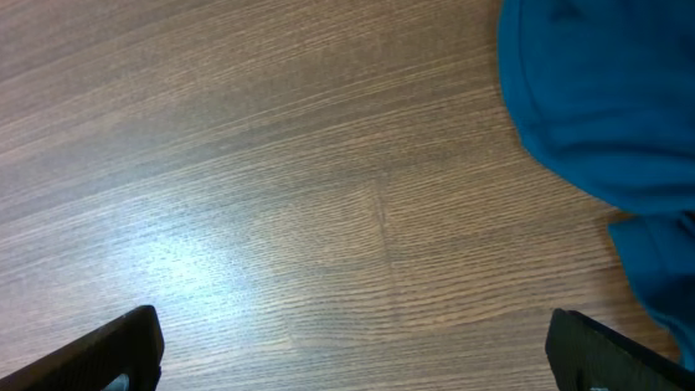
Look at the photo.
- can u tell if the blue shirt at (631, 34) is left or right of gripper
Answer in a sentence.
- Relative to the gripper, the blue shirt at (631, 34) is on the right.
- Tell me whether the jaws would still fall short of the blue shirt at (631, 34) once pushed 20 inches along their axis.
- No
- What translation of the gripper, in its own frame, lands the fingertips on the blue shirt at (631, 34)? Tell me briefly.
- You'd move 6.0 inches right, 2.1 inches up and 6.8 inches forward.
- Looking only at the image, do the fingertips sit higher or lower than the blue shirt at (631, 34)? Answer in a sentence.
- In the image, the fingertips appear lower than the blue shirt at (631, 34).
